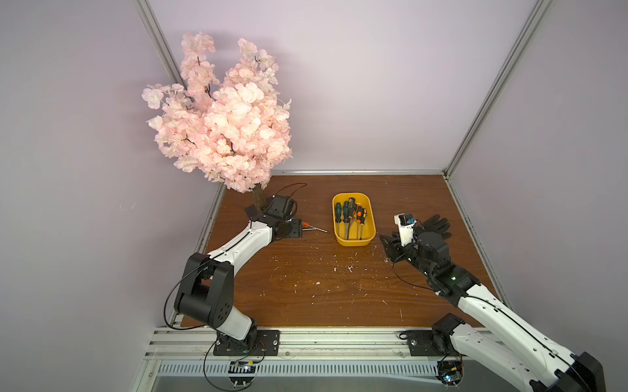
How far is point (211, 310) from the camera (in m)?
0.45
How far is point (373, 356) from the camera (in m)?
0.73
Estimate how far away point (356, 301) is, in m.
0.83
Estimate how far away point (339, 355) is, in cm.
73.6
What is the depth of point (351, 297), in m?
0.84
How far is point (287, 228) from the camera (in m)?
0.77
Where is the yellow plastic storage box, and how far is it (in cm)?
(365, 235), 99.5 cm
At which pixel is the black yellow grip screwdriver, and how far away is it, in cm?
(364, 211), 104.1 cm
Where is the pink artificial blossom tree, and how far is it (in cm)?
(232, 130), 59.1 cm
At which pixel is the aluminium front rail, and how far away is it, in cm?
(315, 344), 76.2 cm
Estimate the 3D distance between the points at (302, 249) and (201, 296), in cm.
53.4
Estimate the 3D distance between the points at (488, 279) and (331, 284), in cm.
58.6
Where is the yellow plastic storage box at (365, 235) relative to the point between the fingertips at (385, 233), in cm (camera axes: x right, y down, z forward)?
-2.8, 4.1, 20.9
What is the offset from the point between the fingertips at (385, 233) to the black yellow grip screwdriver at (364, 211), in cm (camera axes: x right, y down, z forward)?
-2.6, -5.4, 25.5
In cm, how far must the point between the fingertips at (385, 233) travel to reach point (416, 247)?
12.9
